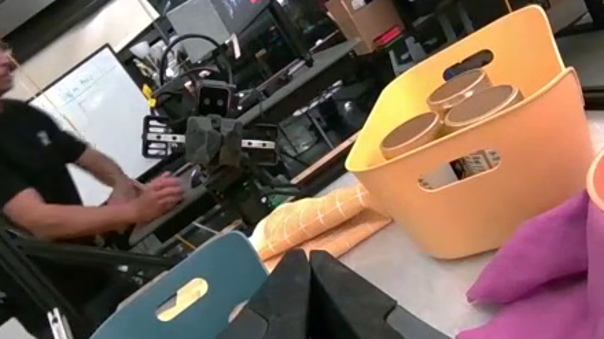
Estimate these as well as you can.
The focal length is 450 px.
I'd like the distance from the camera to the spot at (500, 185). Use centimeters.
34.3 cm.
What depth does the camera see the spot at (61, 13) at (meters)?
3.029 m.
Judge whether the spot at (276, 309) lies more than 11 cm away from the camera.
Nope.
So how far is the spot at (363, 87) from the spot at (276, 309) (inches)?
120.2 in.
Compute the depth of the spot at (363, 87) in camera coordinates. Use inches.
119.8 in.
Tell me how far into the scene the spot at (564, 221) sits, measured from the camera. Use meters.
0.299 m.
